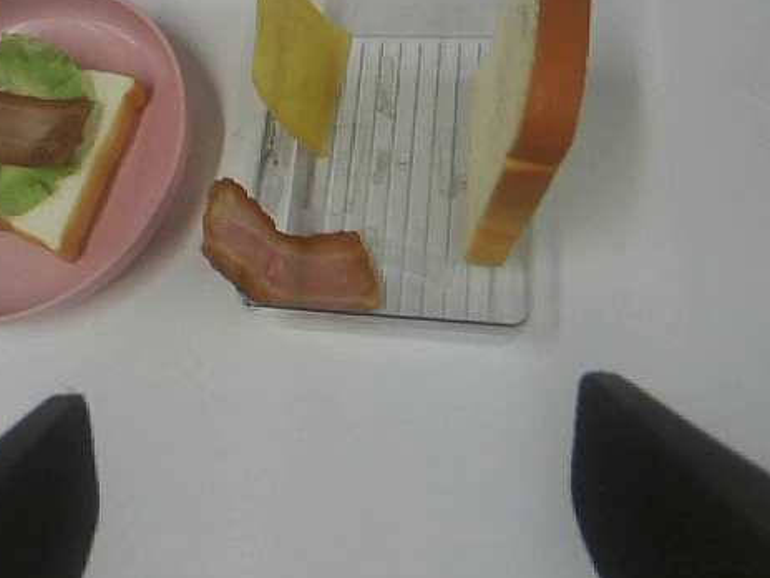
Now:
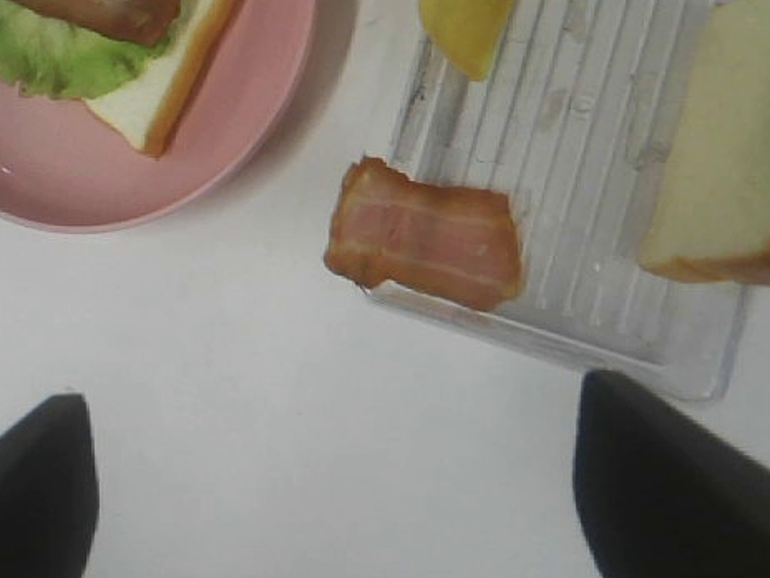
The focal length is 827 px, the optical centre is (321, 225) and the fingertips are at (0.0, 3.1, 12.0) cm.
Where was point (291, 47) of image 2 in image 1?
[172, 151]
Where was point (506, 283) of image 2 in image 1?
[368, 296]
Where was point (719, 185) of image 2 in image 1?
[484, 159]
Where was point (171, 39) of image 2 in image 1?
[78, 161]
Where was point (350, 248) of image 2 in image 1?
[225, 251]
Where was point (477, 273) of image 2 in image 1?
[344, 295]
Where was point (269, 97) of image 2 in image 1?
[158, 188]
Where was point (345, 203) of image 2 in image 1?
[212, 210]
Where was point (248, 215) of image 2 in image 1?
[152, 293]
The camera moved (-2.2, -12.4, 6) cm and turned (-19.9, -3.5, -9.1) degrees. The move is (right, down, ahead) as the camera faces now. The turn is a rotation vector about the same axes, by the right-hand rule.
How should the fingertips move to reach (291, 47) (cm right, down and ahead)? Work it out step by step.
Same point in image 1: (172, 151)
Lens distortion: small
With the camera's turn undone = (172, 151) rotated by (19.9, 3.5, 9.1) degrees = (251, -179)
Disparity in y = -179 − 47 = -226 px
Pixels from centre = -179 − 225 = -404 px
Depth = (focal length × move down − pixels from centre × move ahead) / disparity = (827 × (-12.4) − (-404) × 6) / (-226) = (-10254.8 − (-2424)) / (-226) = -7830.8 / (-226) = 34.6 cm
Right of the camera = (x − centre x) × depth / focal length = (291 − 321) × 34.6 / 827 = -1.3 cm
Down from the camera = (y − centre y) × depth / focal length = (47 − 225) × 34.6 / 827 = -7.4 cm
From the fingertips = (right, down, depth) − fingertips = (-1.3, -7.4, 34.6) − (0.0, 3.1, 12.0) = (-1.3, -10.5, 22.6) cm
Would closing now pinch that exact spot? no
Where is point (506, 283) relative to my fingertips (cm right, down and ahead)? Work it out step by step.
Same point in image 1: (368, 296)
Lens distortion: small
With the camera's turn undone = (368, 296) rotated by (19.9, 3.5, 9.1) degrees = (433, 15)
Disparity in y = 15 − 283 = -268 px
Pixels from centre = 15 − 225 = -210 px
Depth = (focal length × move down − pixels from centre × move ahead) / disparity = (827 × (-12.4) − (-210) × 6) / (-268) = (-10254.8 − (-1260)) / (-268) = -8994.8 / (-268) = 33.6 cm
Right of the camera = (x − centre x) × depth / focal length = (506 − 321) × 33.6 / 827 = 7.5 cm
Down from the camera = (y − centre y) × depth / focal length = (283 − 225) × 33.6 / 827 = 2.4 cm
From the fingertips = (right, down, depth) − fingertips = (7.5, 2.4, 33.6) − (0.0, 3.1, 12.0) = (7.5, -0.7, 21.6) cm
Would closing now pinch that exact spot? no
